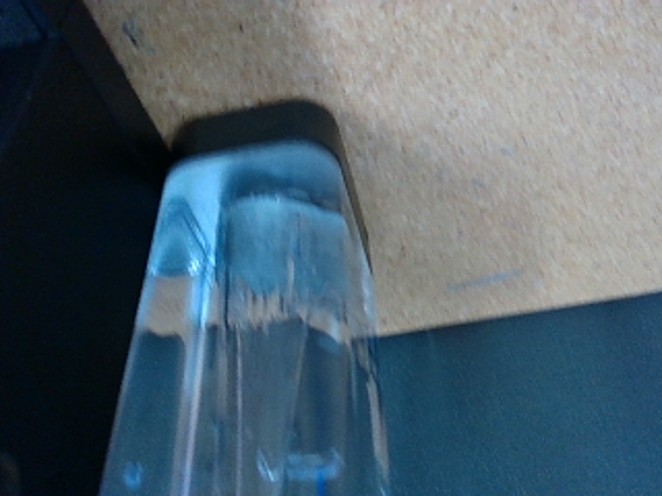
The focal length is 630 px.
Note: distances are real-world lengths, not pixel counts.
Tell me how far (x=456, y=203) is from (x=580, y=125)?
0.072 metres

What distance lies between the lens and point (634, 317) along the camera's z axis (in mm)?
404

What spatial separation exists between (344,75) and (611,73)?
116 millimetres

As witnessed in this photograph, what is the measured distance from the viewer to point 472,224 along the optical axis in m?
0.349

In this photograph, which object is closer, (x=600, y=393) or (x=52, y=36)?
(x=52, y=36)

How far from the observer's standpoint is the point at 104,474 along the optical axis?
0.629 ft

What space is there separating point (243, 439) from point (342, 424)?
3.3 cm

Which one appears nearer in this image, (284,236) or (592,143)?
(284,236)

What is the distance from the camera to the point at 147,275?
24.1 centimetres

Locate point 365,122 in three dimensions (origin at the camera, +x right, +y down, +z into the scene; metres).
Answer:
(0.011, -0.057, 0.291)

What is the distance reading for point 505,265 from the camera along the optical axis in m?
0.380

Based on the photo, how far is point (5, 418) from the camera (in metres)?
0.158

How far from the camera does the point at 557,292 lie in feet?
1.326

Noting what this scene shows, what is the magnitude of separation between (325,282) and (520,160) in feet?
0.428

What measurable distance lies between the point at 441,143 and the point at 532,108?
4.3 centimetres

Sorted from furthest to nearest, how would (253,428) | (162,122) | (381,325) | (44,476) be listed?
1. (381,325)
2. (162,122)
3. (253,428)
4. (44,476)

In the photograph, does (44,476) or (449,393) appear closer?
(44,476)

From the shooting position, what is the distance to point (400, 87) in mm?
277

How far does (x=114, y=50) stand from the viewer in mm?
256

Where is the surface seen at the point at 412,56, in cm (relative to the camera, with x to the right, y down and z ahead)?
(3.0, -7.9, 26.5)

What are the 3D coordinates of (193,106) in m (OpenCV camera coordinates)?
(-0.065, -0.062, 0.279)

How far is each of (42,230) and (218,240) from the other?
75 millimetres

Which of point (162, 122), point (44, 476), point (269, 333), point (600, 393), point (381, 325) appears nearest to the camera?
point (44, 476)
